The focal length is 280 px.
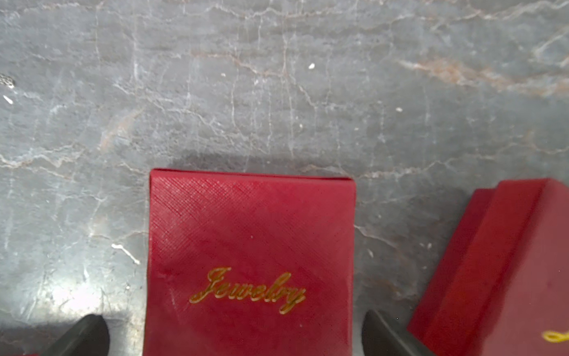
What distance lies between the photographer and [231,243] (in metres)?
0.10

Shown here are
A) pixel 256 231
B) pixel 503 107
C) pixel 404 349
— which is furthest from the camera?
pixel 503 107

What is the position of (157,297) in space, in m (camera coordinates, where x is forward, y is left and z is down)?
(0.101, 0.050, 0.044)

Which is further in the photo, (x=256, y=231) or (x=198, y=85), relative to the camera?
(x=198, y=85)

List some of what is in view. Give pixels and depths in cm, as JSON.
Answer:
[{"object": "closed red box", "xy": [249, 257], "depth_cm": 10.6}]

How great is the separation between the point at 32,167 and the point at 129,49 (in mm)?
71

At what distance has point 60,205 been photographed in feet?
0.38

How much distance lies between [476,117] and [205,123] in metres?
0.13

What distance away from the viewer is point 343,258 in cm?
11.3

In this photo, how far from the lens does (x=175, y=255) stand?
102 mm

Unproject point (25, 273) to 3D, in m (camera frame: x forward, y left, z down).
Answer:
(0.110, 0.121, 0.042)

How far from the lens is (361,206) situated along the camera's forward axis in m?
0.14

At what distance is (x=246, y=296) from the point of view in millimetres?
106

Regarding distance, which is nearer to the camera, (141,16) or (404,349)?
(404,349)

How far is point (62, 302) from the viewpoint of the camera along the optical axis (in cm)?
11.3

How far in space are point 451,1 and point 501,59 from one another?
3.6 centimetres

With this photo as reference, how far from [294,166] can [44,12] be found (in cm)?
14.3

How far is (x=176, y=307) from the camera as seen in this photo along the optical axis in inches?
4.02
